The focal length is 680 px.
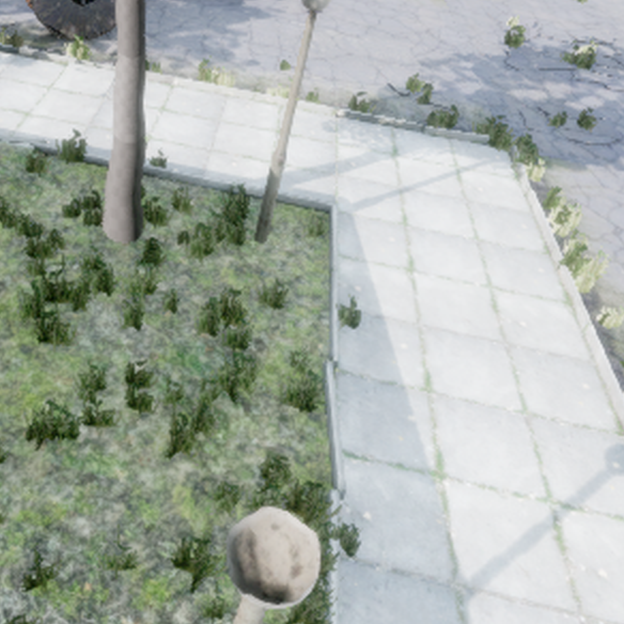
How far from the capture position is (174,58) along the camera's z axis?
1256cm

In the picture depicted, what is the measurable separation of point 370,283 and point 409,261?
80 centimetres

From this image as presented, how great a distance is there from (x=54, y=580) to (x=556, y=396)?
552 cm

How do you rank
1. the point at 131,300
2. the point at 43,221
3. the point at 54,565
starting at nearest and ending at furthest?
the point at 54,565, the point at 131,300, the point at 43,221

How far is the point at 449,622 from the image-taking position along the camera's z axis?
6.22 meters

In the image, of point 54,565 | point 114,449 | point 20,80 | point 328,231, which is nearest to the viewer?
point 54,565

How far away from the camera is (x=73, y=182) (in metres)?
9.02

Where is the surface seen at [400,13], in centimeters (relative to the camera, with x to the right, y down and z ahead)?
(226, -762, 1705)

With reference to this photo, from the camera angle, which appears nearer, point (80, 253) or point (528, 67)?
point (80, 253)

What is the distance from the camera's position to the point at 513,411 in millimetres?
8033

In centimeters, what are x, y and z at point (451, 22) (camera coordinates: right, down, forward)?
(353, -739, 1725)

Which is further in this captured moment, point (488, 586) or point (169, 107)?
point (169, 107)

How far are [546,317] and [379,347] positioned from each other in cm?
240

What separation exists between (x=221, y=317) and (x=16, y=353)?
7.50ft

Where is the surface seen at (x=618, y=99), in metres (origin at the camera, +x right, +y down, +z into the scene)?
(6.37, -4.63, 15.35)

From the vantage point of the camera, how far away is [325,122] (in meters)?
11.9

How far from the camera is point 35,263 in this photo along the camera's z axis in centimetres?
750

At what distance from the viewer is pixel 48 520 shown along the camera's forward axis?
5777 mm

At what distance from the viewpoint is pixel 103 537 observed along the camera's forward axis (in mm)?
5826

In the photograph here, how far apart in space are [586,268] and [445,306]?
7.50ft

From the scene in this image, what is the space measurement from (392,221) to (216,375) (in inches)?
163

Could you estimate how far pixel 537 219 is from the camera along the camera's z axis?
430 inches

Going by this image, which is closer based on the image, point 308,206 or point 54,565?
point 54,565
